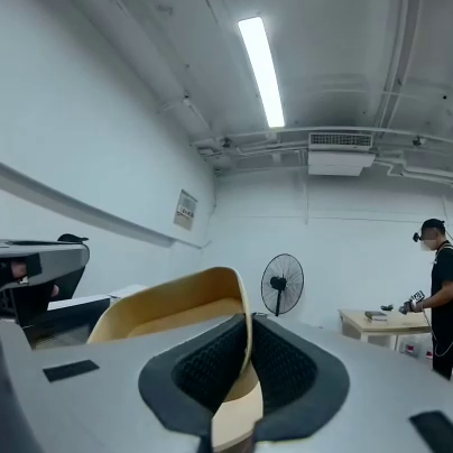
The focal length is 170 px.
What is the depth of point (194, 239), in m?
2.793
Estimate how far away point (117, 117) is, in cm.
127.9
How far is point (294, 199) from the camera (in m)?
2.828
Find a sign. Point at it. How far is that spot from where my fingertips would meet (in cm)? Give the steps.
Where the fingertips would meet: pixel (240, 307), depth: about 10.7 cm
Sign: pixel (185, 207), depth: about 252.7 cm
Forward = object depth - fingertip depth = 252.7 - 10.7 = 242.0 cm
Right of the fingertips: about -102.1 cm
Down from the fingertips: about -36.1 cm
Total distance = sqrt(forward^2 + right^2 + down^2) = sqrt(242.0^2 + (-102.1)^2 + (-36.1)^2) = 265.1 cm
